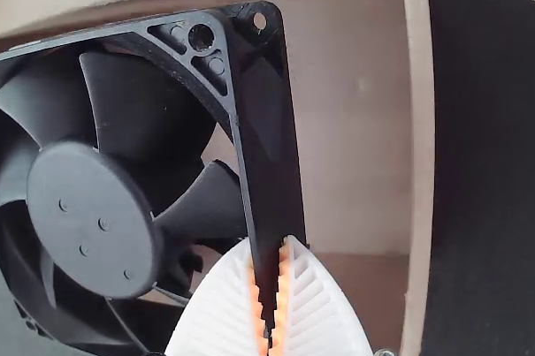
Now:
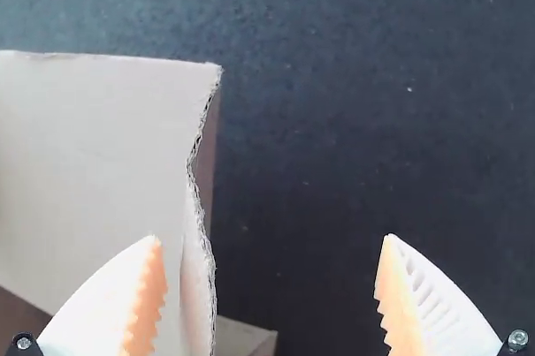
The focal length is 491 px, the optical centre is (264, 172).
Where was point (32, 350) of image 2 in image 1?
on the gripper
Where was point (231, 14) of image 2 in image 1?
out of view
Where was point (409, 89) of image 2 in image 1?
out of view
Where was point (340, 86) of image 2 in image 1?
out of view
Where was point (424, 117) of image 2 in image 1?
out of view
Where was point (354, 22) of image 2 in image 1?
out of view
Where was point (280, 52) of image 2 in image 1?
out of view
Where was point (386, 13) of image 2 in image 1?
out of view
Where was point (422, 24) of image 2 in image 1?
out of view
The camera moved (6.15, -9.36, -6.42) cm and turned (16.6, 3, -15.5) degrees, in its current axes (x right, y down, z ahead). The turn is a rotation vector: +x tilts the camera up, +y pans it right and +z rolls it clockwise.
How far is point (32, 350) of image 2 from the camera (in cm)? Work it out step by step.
Same point in image 1: it moves with the camera, so can't triangulate
Depth: about 8.8 cm
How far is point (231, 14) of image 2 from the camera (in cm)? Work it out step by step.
Same point in image 1: out of view, so can't triangulate
Depth: about 29.3 cm
